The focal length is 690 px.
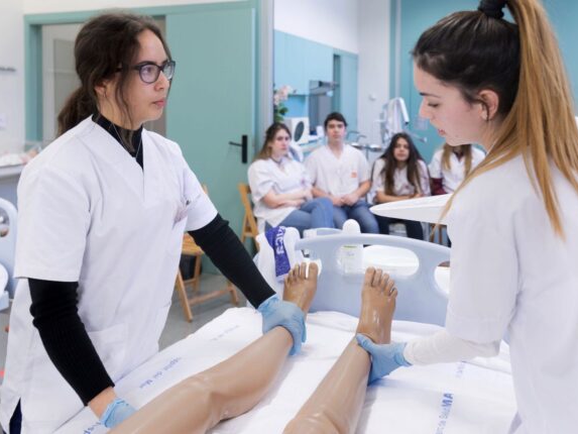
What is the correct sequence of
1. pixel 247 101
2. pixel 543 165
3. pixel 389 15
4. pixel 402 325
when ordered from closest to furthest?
pixel 543 165 → pixel 402 325 → pixel 247 101 → pixel 389 15

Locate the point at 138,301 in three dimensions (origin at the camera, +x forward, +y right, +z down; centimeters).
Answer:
(140, -31, 17)

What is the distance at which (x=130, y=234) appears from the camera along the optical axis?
1.34m

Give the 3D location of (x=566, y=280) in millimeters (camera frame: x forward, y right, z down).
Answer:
(868, 350, 80)

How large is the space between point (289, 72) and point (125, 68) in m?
3.88

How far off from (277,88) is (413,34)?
2.36 metres

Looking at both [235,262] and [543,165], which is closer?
[543,165]

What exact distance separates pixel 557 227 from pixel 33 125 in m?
4.95

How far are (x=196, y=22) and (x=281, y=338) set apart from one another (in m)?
3.51

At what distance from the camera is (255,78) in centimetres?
466

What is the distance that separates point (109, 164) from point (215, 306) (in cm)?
282

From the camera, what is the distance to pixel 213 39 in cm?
467

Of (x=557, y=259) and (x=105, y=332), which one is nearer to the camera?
(x=557, y=259)

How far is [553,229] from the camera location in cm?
87

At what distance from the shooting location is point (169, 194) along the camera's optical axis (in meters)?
1.46

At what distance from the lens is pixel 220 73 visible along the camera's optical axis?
470 centimetres

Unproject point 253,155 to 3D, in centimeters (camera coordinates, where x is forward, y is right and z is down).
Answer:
(473, -24, -42)

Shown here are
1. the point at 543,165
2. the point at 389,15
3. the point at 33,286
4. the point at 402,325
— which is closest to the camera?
the point at 543,165

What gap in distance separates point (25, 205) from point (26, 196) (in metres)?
0.02

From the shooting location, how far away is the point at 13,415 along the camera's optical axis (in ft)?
4.59

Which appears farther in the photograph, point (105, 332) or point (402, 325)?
point (402, 325)

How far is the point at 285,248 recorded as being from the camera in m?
2.00

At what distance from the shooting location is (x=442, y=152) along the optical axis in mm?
4914
